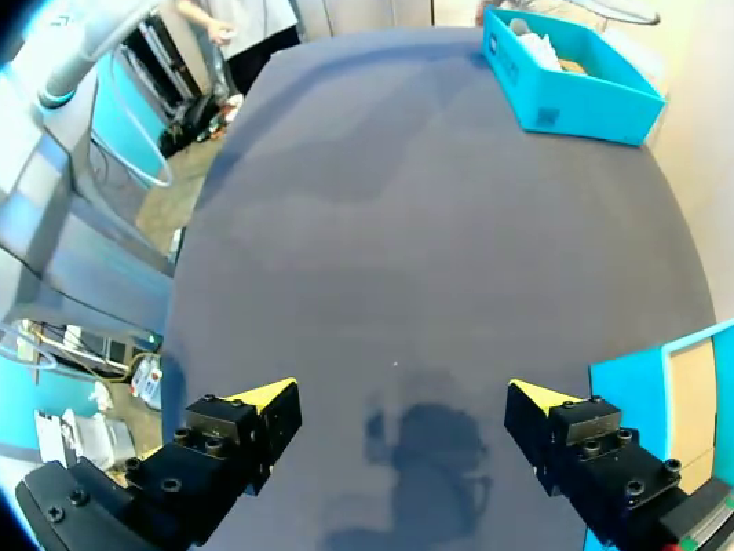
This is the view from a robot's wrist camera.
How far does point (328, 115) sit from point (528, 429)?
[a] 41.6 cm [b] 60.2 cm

[b] 60.2 cm

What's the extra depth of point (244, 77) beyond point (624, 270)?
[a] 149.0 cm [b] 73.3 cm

[a] 149.0 cm

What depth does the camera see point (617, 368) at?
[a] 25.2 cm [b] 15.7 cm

[a] 25.2 cm

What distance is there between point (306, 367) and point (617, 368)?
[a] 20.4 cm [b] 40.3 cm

[b] 40.3 cm

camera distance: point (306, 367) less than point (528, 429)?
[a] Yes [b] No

[b] No

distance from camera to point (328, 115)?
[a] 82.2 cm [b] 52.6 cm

[b] 52.6 cm

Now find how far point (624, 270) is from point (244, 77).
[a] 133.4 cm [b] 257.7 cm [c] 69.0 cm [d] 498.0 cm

[b] 257.7 cm

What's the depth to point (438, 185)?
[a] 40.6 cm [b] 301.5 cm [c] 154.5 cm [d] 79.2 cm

[a] 40.6 cm

